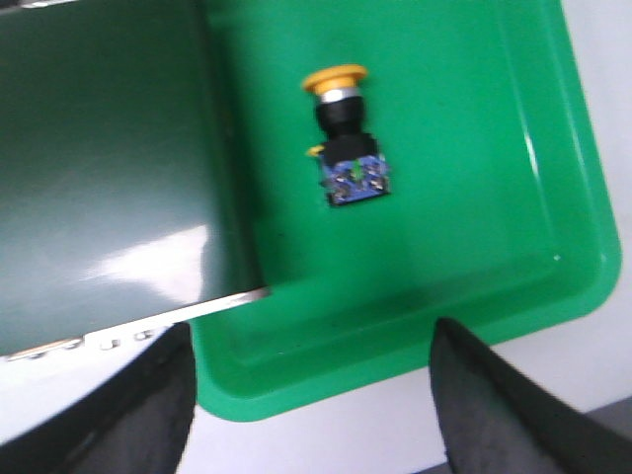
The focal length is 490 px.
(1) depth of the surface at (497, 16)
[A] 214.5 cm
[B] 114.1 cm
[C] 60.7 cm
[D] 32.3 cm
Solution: D
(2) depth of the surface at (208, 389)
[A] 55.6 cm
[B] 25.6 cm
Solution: B
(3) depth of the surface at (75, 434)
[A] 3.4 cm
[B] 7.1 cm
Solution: B
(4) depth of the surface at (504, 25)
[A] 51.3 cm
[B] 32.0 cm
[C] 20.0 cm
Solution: B
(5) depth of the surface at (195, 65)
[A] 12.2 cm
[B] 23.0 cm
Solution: B
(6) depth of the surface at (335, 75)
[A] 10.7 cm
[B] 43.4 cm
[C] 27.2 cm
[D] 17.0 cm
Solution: C
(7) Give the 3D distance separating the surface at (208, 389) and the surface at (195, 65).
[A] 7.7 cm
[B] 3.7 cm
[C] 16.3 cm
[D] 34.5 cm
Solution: C
